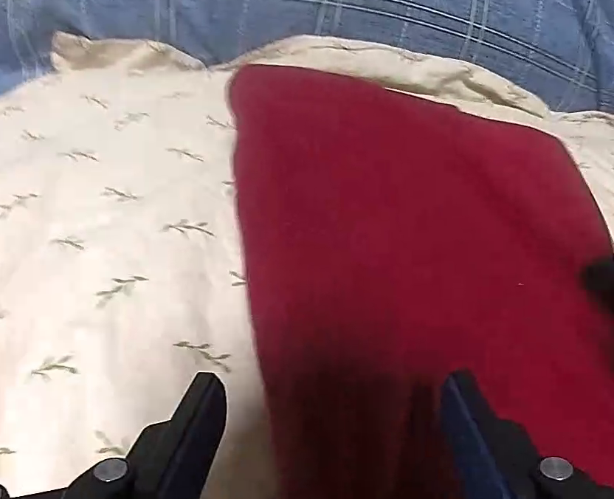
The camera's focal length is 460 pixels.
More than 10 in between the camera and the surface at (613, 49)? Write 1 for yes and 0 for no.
1
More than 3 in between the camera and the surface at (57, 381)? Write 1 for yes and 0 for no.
1
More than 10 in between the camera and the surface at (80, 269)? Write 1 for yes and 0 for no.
0
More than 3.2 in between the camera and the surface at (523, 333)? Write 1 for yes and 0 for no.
1
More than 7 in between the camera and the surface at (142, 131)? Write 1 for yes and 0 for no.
1
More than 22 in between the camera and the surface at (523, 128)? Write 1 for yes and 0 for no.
0
